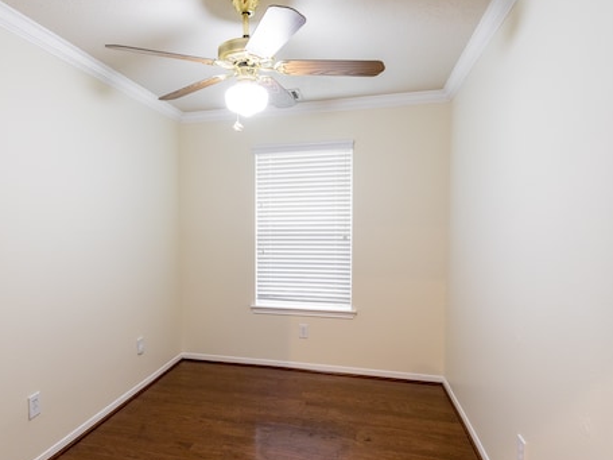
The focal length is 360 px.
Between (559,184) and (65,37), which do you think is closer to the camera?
(559,184)

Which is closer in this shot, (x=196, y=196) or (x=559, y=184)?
(x=559, y=184)

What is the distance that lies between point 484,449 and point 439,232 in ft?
5.11

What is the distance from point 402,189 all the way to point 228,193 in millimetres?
1559

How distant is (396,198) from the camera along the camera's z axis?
10.4 ft

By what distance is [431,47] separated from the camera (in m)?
2.30

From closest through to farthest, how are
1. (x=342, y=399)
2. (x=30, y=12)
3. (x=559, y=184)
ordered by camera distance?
(x=559, y=184) < (x=30, y=12) < (x=342, y=399)

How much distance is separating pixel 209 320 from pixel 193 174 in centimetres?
143

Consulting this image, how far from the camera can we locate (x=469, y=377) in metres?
2.45

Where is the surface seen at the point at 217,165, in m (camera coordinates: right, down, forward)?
(-0.87, -0.62, 3.35)

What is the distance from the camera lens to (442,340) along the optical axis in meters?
3.16

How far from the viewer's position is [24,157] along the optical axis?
1.74m

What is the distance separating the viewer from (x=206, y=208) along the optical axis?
3.39 meters

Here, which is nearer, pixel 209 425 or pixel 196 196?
pixel 209 425

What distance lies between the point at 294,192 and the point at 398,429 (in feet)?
6.54

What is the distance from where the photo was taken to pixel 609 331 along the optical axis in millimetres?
1128

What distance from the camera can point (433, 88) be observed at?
2.99m

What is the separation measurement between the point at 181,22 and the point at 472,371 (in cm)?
266

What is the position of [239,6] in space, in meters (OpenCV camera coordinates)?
(-0.33, -1.07, 1.69)

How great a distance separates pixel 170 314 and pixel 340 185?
196 cm

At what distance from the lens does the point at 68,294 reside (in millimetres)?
2035

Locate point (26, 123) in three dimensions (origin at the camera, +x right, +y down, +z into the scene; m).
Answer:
(-1.49, -0.57, 1.74)

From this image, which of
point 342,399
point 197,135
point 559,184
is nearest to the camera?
point 559,184
